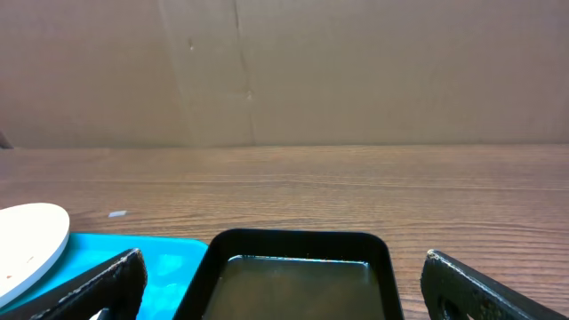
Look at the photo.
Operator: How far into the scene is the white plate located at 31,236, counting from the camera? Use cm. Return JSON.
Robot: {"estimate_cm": 39.2}
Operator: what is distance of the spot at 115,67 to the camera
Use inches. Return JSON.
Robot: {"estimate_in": 24.5}
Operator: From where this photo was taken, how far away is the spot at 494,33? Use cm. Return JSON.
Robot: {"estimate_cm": 49.1}
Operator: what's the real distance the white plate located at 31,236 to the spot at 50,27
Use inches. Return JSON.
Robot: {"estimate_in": 18.3}
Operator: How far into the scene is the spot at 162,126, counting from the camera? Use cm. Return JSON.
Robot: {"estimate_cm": 67.8}
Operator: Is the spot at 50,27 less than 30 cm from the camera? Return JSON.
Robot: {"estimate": false}
